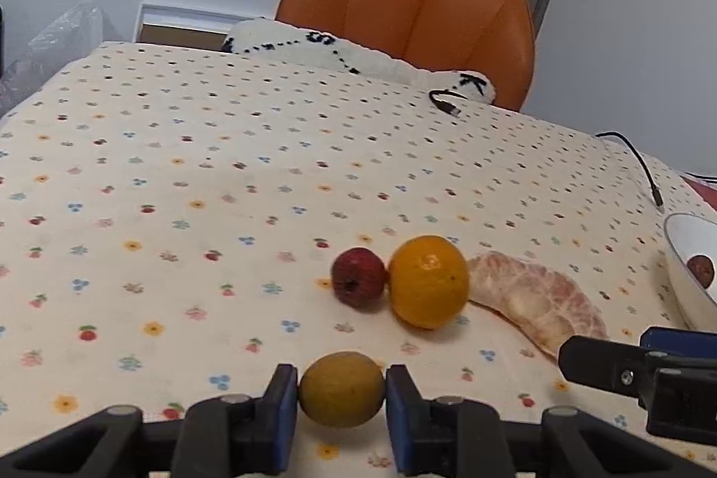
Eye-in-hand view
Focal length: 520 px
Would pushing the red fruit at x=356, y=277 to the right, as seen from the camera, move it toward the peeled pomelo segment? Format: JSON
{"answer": "yes"}
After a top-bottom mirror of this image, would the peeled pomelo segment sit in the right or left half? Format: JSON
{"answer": "right"}
